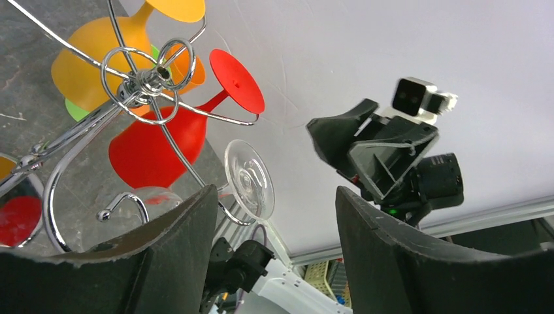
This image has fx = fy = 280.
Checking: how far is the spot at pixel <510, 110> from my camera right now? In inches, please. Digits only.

23.5

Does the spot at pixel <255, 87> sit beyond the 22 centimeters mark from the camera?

yes

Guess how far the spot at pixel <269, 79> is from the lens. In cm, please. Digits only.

69.3

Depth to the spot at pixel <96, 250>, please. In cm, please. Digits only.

7.3

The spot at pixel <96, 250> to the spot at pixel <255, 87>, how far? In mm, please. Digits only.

257

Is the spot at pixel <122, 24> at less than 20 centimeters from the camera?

no

